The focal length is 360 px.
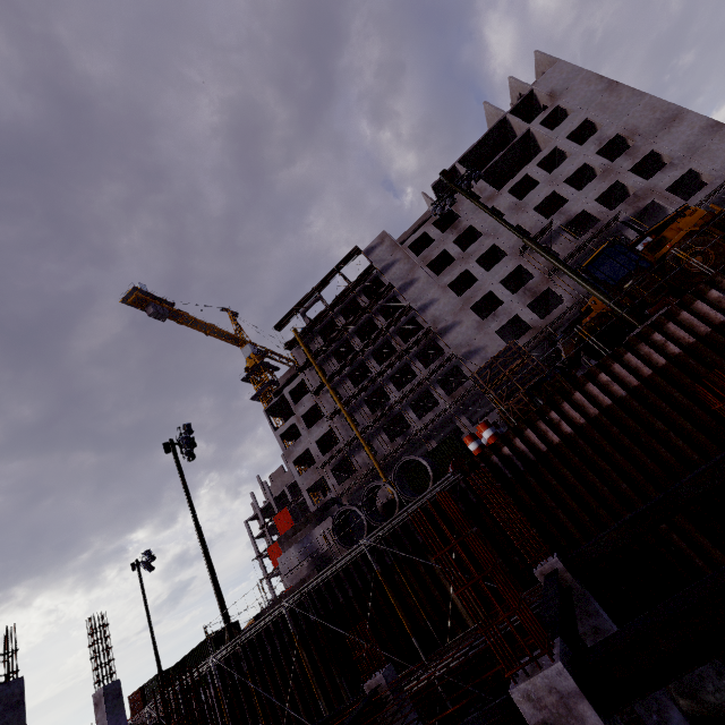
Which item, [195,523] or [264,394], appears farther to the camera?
[264,394]

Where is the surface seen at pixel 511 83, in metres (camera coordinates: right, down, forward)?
(18.92, -35.46, 46.03)

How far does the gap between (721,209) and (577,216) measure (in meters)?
28.3

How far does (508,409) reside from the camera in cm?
1385

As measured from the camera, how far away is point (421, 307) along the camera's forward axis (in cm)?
4253

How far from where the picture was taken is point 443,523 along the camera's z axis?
4273 millimetres

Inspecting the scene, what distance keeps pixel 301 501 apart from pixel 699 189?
7257 centimetres

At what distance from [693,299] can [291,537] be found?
67.0 ft

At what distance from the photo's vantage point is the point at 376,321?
44.9 metres

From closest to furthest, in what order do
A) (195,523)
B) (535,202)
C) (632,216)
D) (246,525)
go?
(195,523), (632,216), (535,202), (246,525)

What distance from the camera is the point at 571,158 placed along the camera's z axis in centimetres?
3909

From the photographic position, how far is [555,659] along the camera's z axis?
3.52m

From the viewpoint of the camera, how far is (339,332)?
1790 inches

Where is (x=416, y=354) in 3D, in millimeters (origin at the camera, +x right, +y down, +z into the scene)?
(6132, -968, 41312)

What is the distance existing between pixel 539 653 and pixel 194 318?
64934 millimetres

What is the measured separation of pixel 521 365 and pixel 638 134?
3886 cm

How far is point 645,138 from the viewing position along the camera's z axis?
3619 centimetres

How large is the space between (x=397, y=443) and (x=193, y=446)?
22047mm

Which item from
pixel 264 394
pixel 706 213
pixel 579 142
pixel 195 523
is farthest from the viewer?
pixel 264 394

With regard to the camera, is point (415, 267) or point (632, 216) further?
point (415, 267)

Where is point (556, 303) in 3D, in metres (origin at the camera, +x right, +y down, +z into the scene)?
(21.27, -6.51, 39.69)

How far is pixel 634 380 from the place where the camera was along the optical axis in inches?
456

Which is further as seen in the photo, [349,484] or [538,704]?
[349,484]
